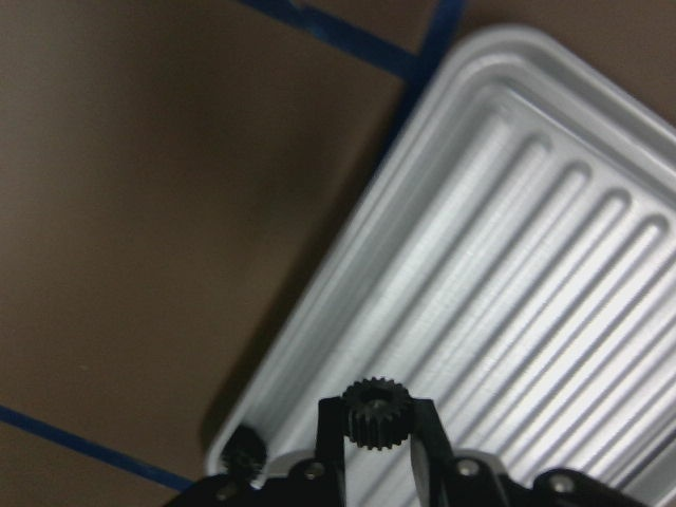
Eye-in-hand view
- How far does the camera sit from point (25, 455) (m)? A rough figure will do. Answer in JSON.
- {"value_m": 0.29}
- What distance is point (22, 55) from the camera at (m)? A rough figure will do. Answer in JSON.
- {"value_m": 0.22}
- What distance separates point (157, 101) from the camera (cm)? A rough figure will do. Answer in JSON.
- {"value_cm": 22}
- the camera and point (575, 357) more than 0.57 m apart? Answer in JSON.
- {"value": false}
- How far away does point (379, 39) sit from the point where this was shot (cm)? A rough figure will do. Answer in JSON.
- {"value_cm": 21}
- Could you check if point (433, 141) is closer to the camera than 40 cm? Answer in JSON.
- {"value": true}
